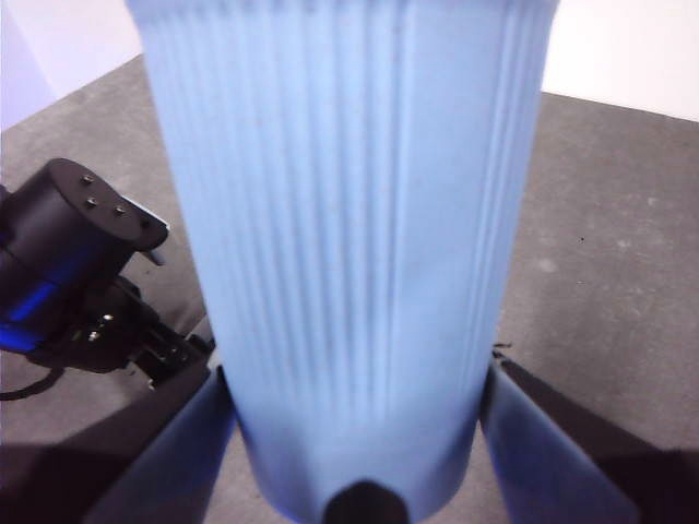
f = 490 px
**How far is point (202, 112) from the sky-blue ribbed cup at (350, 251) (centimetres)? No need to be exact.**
3 centimetres

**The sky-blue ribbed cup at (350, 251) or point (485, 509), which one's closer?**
the sky-blue ribbed cup at (350, 251)

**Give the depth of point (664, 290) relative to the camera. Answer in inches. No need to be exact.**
18 inches

